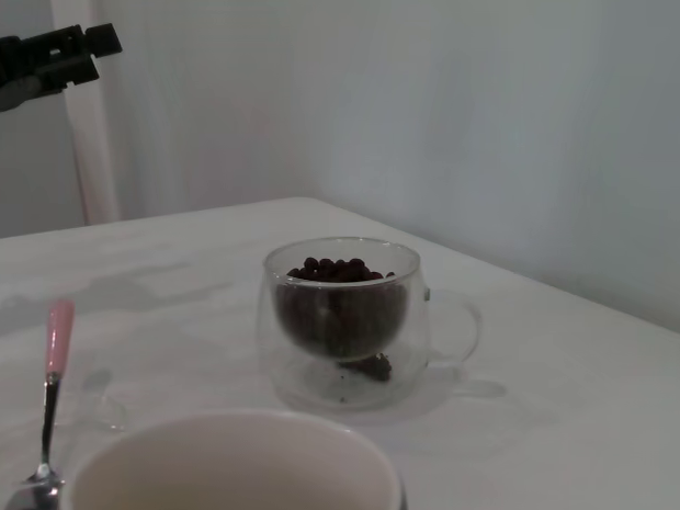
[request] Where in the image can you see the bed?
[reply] No bed in view, so I can't say.
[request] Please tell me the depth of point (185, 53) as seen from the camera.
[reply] 92.7 centimetres
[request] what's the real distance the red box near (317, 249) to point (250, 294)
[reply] There isn't a red box in this view.
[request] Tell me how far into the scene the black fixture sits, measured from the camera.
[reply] 40.9 centimetres
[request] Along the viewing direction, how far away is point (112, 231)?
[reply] 69.3 centimetres
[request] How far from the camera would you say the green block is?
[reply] I don't see the green block anywhere in the frame.
